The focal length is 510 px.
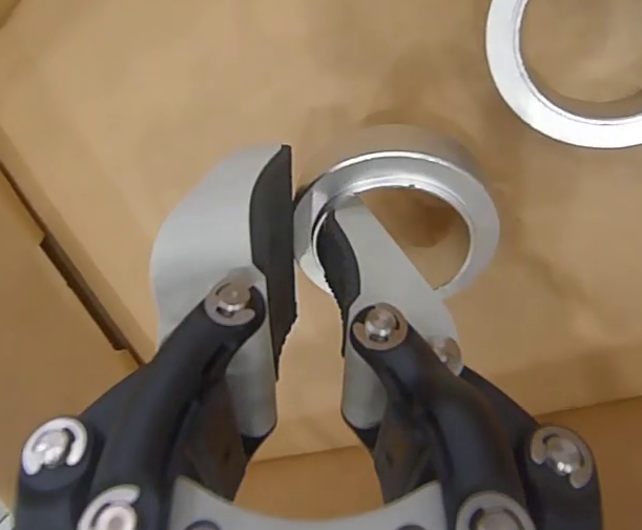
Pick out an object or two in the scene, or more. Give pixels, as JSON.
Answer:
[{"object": "silver metal ring", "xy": [408, 155]}]

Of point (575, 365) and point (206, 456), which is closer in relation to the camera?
point (206, 456)

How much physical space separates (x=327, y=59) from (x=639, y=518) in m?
0.136

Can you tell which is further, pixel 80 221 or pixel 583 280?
pixel 80 221

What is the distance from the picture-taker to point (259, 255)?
97 millimetres

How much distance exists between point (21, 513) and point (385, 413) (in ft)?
0.183

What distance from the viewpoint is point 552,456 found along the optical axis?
0.257 feet

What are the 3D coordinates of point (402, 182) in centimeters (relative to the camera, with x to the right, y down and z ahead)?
(1.9, -1.9, 11.4)

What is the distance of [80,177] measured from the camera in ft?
0.616

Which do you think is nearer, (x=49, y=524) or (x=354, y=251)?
(x=49, y=524)

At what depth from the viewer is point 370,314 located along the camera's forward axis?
0.090m

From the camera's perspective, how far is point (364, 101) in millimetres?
132

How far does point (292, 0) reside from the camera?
0.126m

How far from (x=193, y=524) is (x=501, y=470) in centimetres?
4.1

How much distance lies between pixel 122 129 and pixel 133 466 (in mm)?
132

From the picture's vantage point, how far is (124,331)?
0.721 feet

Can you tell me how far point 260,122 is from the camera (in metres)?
0.147

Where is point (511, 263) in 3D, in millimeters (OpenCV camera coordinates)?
(52, -1, 139)
